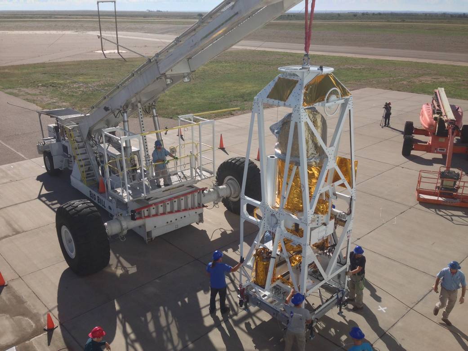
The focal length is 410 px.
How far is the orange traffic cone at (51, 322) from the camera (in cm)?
699.2
